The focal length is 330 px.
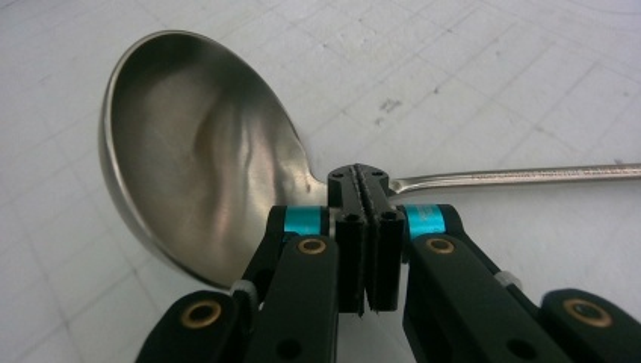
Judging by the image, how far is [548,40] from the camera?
0.483 feet

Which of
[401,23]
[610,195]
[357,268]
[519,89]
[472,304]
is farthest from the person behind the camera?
[401,23]

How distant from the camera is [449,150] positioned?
122 millimetres

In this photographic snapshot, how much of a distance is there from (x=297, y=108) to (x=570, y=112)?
108 millimetres

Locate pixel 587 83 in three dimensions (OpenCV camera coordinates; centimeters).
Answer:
(10.9, -4.0, 13.3)

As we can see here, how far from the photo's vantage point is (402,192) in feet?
0.372

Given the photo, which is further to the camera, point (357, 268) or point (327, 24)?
point (327, 24)

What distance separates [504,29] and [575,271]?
11.3 centimetres

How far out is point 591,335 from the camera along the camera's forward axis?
0.158 ft

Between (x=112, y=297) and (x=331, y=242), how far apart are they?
0.081 m

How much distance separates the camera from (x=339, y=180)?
91 mm

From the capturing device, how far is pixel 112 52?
0.165 meters

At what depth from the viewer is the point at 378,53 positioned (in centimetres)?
15.1

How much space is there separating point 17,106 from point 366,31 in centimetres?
16.6

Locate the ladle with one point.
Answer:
(189, 152)

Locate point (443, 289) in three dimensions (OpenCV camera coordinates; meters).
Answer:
(0.021, 0.018, 0.056)

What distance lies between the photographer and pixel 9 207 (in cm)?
12.3

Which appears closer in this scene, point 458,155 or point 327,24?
point 458,155
